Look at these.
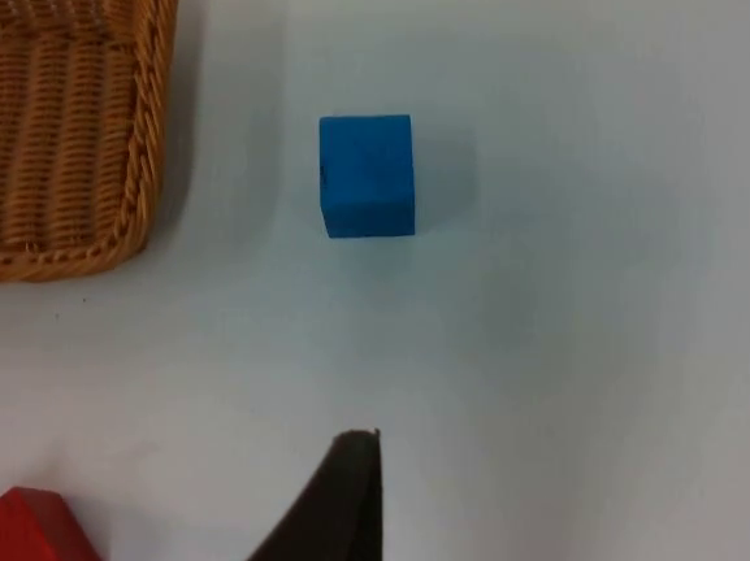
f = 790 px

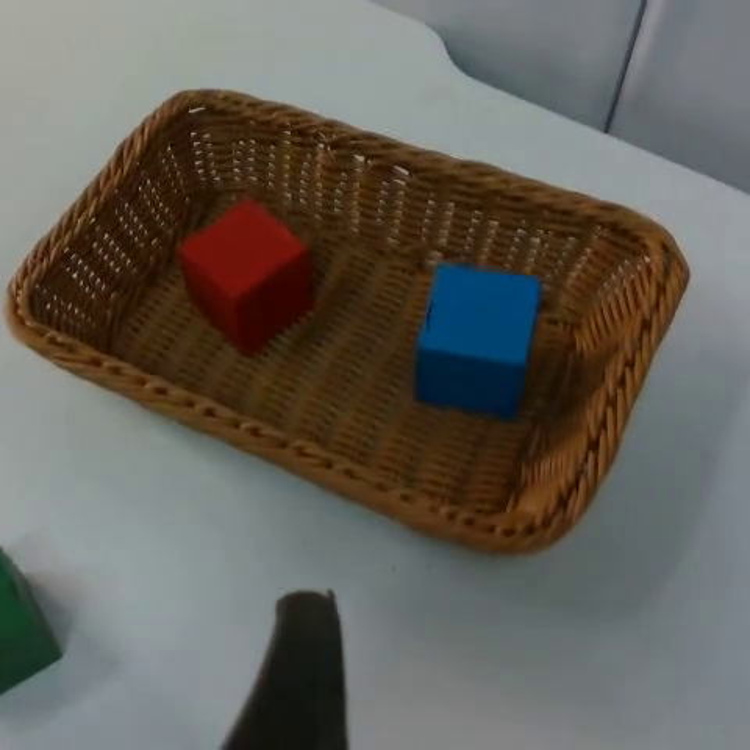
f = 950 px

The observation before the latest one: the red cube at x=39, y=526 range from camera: 35 cm
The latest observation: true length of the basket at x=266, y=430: 29 cm
